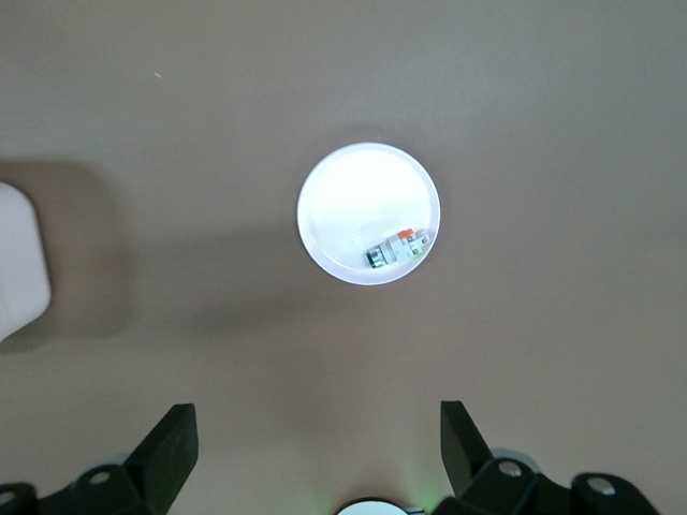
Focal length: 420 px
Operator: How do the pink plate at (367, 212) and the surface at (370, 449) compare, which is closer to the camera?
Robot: the pink plate at (367, 212)
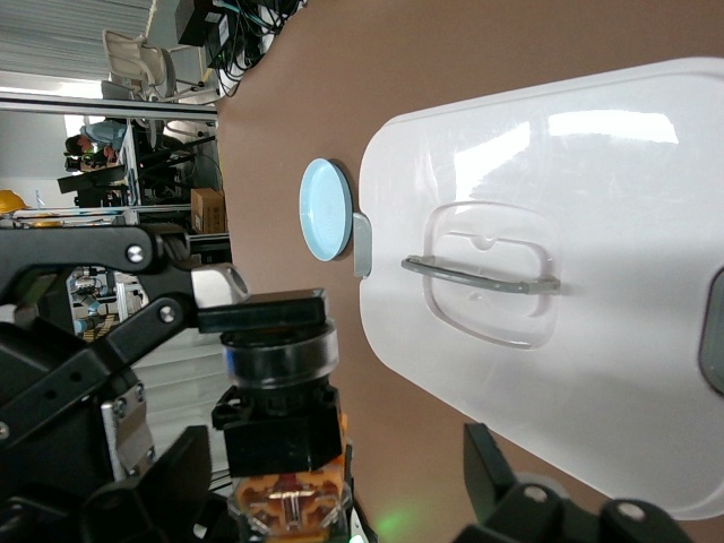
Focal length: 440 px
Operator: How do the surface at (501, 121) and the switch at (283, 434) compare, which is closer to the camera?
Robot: the switch at (283, 434)
